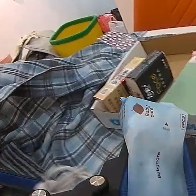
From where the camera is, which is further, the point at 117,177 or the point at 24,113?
the point at 24,113

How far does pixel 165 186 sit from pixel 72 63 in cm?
36.8

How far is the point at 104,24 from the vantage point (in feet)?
9.095

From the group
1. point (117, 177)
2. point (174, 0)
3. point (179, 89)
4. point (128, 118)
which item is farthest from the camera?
point (174, 0)

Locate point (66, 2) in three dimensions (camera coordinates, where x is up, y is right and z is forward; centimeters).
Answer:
(141.9, -56.8, 277.1)

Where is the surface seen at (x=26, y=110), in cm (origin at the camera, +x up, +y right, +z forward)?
(-2.3, -13.7, 35.5)

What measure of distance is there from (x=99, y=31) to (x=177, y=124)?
43.3cm

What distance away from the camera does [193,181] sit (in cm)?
7.3

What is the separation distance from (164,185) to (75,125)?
0.228 m

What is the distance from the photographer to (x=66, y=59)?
0.421 m

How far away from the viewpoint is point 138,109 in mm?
110

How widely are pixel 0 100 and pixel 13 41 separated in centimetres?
243.5

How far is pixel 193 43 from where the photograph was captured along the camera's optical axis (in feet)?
0.986

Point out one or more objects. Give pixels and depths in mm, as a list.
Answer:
- blue wet-wipe pack [156,158]: 97 mm

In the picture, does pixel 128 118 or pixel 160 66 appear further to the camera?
pixel 160 66

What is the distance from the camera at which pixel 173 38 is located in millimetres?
319

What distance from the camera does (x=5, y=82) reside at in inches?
12.25

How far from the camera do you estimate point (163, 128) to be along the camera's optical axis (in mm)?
106
